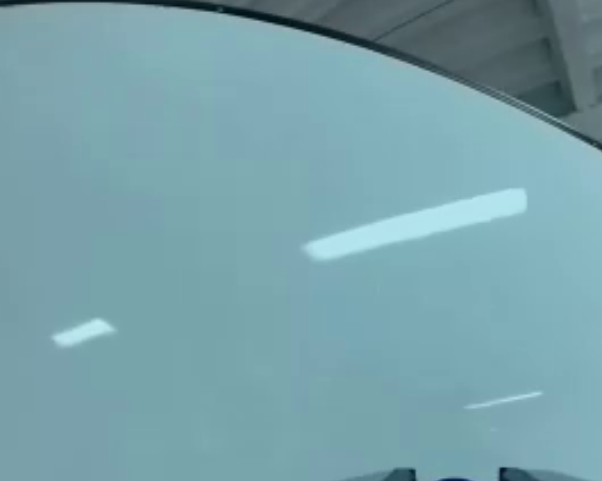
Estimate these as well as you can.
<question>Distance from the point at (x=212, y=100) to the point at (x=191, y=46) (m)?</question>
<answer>Around 0.100 metres.</answer>
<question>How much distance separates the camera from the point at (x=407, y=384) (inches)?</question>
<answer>That's 5.1 inches.</answer>
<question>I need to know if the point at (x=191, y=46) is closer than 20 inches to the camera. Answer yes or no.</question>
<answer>Yes.</answer>
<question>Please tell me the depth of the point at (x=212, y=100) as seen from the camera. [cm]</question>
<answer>About 25.9 centimetres from the camera.</answer>
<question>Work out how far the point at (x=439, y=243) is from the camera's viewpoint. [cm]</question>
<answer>The camera is 18.6 centimetres from the point at (x=439, y=243).</answer>
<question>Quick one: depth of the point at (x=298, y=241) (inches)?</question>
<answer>The depth is 7.0 inches.</answer>
